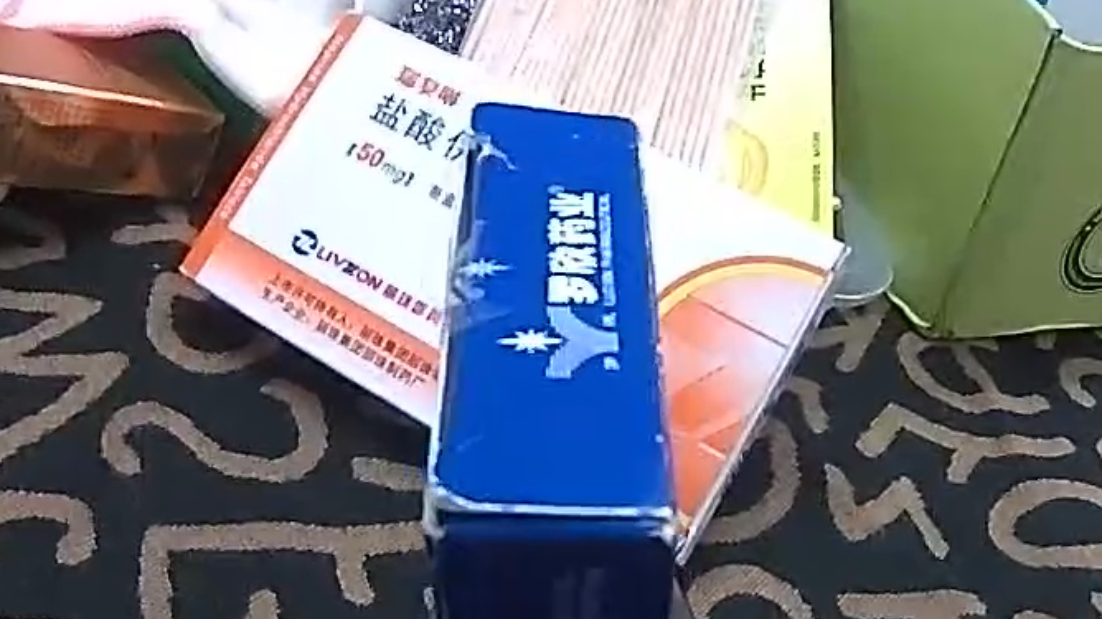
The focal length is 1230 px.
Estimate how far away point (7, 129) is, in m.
0.23
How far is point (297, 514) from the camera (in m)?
0.22
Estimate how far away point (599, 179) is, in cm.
10.6
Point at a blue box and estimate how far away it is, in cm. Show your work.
Location: (548, 481)
Opposite edges: (428, 525), (672, 525)
Size in pixels = 672 − 428 = 244 px
Actual size ≈ 1.6 cm
Depth = focal length × actual size / size in pixels = 1230 × 1.6 / 244 = 8.1 cm
